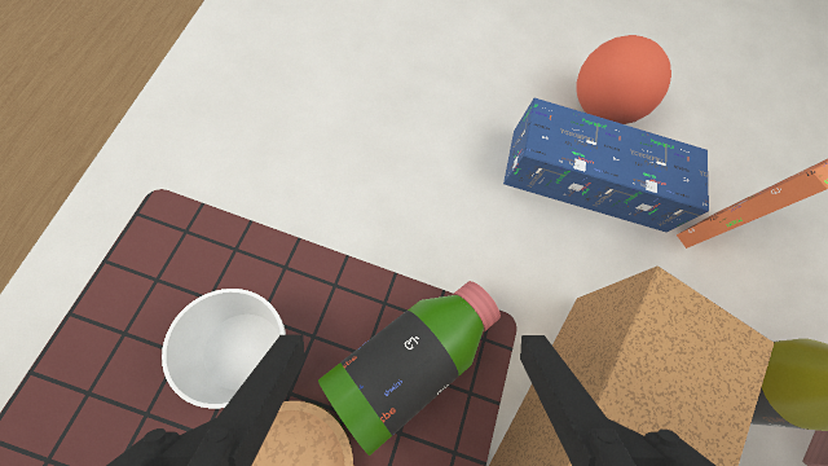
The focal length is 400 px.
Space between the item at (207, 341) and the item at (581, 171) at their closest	188 mm
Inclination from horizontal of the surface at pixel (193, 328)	80°
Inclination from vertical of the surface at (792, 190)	0°
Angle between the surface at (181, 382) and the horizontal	83°
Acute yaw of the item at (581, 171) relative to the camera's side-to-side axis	15°
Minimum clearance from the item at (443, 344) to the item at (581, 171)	94 mm
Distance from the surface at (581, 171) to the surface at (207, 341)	265 mm
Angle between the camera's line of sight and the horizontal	68°
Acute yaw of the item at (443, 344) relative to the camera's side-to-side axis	39°
